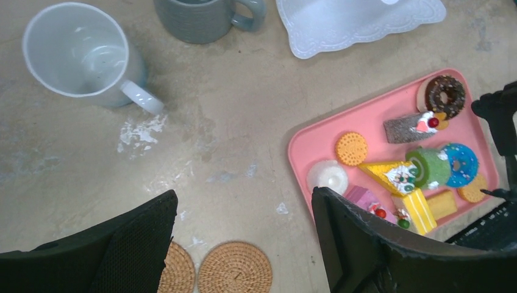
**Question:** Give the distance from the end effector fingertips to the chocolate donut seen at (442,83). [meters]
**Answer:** 0.363m

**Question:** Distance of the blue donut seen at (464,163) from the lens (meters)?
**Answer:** 0.382m

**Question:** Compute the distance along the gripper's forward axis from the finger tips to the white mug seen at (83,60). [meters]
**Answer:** 0.205m

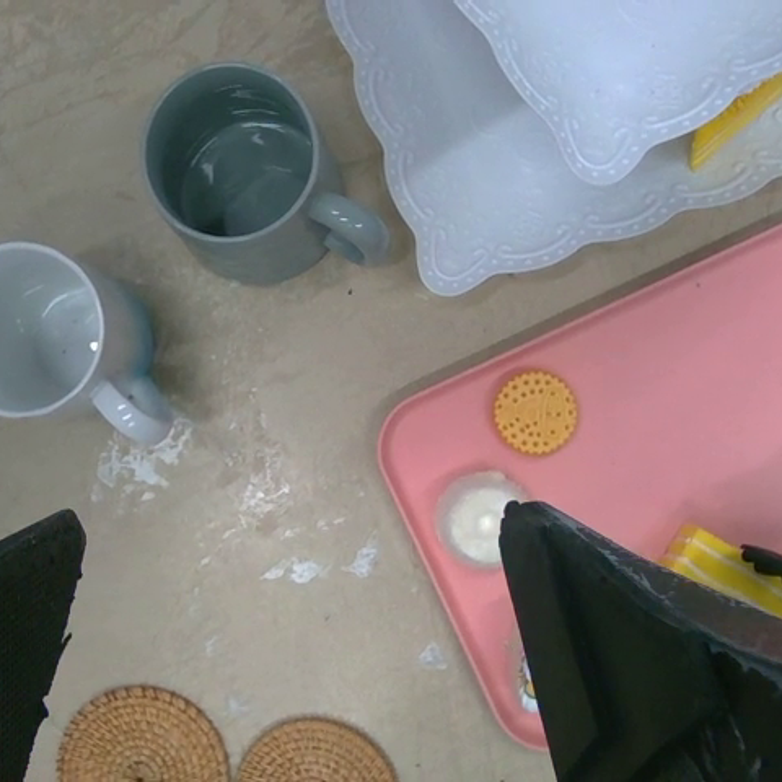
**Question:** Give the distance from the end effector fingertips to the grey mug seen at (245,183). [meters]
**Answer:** 0.314m

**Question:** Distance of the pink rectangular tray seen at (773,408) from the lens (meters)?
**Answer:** 0.399m

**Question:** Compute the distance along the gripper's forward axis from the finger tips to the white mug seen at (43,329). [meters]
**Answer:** 0.236m

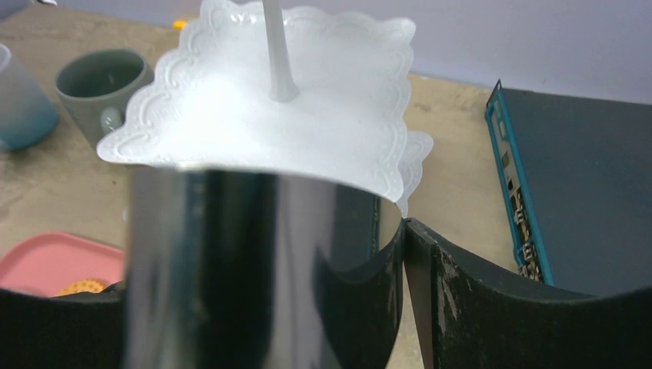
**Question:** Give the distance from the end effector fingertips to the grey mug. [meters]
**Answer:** 0.380m

